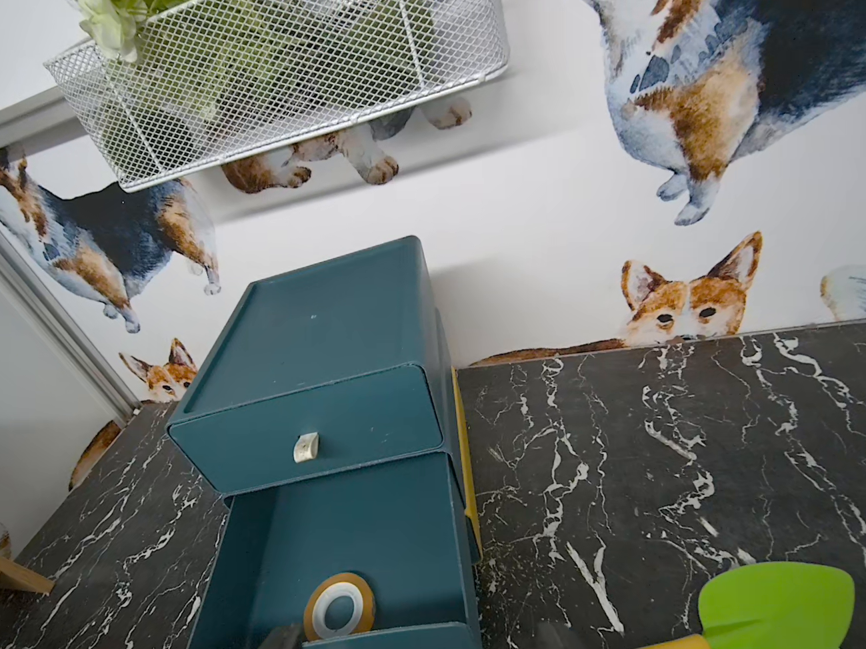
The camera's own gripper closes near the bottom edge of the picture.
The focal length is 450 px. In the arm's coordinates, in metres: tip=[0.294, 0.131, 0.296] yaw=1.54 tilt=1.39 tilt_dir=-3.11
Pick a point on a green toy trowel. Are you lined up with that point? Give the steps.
Green toy trowel: pixel (769, 624)
Where the gripper would land, going straight down: below the picture
Gap right in the picture ≈ 0.174 m
Gap up in the picture ≈ 0.115 m
Picture right, in the arm's axes = (cos(yaw), sin(yaw)) = (cos(1.54), sin(1.54)) = (0.031, 1.000)
Picture up, in the arm's axes = (-sin(yaw), cos(yaw)) = (-1.000, 0.031)
Move = gap right · picture right + gap up · picture up = 0.174 · (0.031, 1.000) + 0.115 · (-1.000, 0.031) = (-0.110, 0.178) m
Goal = tip + move = (0.294, 0.131) + (-0.110, 0.178) = (0.184, 0.309) m
Distance to move = √((-0.110)² + 0.178²) = 0.209 m
Lined up (within 0.02 m)? 0.209 ≥ 0.02, so no
